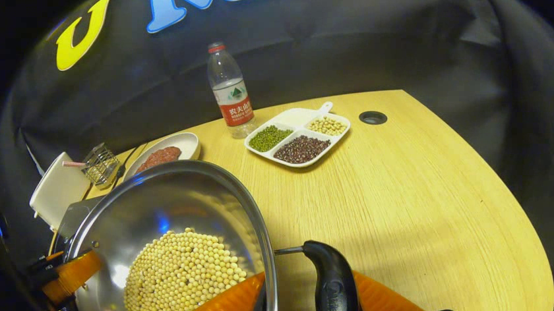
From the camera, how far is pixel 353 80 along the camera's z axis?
0.475 m

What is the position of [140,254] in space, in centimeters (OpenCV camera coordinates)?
(-18.0, 13.0, 19.9)

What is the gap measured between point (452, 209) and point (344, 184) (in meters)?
0.144

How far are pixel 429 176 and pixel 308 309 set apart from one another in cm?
23.2

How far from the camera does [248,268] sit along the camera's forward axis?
159 millimetres

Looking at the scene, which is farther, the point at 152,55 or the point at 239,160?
the point at 152,55

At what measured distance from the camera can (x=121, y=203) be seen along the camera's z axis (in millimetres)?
205

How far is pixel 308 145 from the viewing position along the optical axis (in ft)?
1.085

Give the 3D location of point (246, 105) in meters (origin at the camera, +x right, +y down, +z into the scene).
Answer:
(-0.060, -0.114, 0.404)

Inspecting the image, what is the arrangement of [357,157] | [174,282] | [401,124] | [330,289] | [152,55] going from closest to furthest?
1. [330,289]
2. [174,282]
3. [357,157]
4. [401,124]
5. [152,55]

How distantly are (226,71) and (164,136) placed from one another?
0.353 meters

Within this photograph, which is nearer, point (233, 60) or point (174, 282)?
point (174, 282)

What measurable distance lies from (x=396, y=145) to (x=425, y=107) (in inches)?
7.62

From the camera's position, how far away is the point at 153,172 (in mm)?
212

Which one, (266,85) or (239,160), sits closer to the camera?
(239,160)

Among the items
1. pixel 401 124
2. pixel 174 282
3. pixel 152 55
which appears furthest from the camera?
pixel 152 55

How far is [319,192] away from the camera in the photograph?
25.6 centimetres

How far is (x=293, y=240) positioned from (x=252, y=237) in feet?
0.227

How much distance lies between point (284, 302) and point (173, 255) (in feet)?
0.438

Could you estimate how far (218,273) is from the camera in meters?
0.165

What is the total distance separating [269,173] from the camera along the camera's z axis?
0.315m

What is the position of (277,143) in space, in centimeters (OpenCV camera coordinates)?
(0.1, -2.4, 35.7)

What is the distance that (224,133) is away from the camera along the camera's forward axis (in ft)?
1.570
